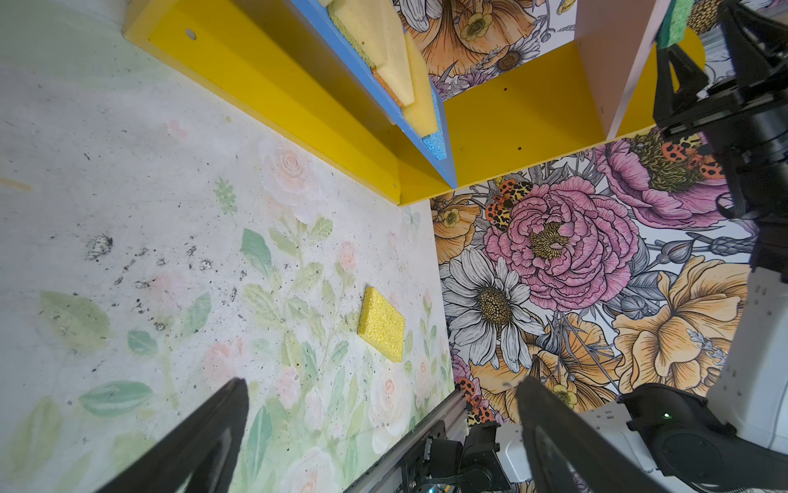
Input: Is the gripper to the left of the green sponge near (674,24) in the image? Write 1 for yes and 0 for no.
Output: 1
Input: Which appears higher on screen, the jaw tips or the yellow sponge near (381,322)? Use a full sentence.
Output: The yellow sponge near (381,322) is higher in the photo.
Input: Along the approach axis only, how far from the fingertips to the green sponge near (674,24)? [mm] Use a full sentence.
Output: To be level with the green sponge near (674,24), the gripper must still advance 267 mm.
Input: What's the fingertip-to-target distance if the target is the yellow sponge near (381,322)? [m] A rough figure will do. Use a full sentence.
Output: The yellow sponge near (381,322) sits 0.37 m from the gripper's fingertips.
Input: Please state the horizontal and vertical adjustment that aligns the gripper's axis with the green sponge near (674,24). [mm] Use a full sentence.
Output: To center the green sponge near (674,24) on the tool axis, the gripper moves 291 mm right and 140 mm up.
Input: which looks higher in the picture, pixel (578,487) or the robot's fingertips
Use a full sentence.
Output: The robot's fingertips are higher in the picture.
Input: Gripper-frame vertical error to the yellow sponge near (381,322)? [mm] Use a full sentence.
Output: The up/down offset of the yellow sponge near (381,322) from the tool axis, in gripper coordinates, is 232 mm down.
